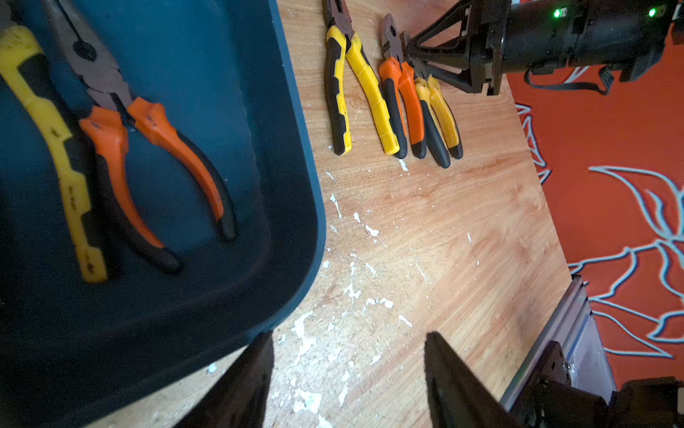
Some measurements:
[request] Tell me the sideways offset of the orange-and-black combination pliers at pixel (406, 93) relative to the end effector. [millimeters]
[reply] 73 millimeters right
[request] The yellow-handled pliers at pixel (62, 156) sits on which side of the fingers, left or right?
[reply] left
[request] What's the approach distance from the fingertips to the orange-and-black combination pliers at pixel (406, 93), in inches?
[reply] 9.7 inches
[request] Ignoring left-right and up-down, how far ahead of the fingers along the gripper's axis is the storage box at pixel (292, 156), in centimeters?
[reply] 8.0 centimeters
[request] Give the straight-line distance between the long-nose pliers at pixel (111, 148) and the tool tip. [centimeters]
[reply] 15.0 centimeters
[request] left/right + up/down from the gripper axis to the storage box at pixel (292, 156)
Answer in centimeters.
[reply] 3.1 centimeters left; 4.9 centimeters up
